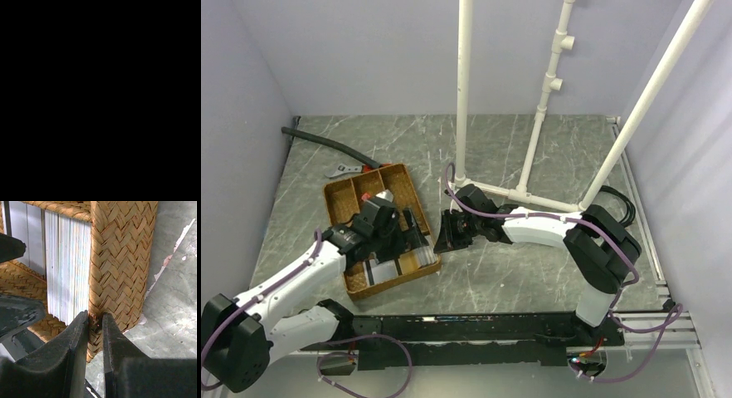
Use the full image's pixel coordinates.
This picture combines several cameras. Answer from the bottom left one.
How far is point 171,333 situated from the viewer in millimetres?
179

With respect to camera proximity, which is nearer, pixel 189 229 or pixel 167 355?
pixel 189 229

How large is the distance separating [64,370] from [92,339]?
0.266 feet

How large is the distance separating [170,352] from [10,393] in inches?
6.61

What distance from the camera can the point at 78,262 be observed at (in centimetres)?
14.5

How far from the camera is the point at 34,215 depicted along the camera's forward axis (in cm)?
23.5

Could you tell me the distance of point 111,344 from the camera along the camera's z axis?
3.60 inches

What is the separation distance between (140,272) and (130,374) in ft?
0.427

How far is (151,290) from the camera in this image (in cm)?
17.8

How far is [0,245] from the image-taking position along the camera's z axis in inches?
8.16

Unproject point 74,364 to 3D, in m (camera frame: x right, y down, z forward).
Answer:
(-0.008, 0.020, 0.076)

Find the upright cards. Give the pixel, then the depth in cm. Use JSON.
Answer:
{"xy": [68, 261], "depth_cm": 15.1}

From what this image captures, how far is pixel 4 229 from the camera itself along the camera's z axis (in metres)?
0.286

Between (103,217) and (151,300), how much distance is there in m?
0.089

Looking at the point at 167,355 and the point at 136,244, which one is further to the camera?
the point at 167,355

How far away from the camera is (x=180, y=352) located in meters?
0.180

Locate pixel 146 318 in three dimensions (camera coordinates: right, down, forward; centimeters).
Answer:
(3.9, 1.5, 19.0)
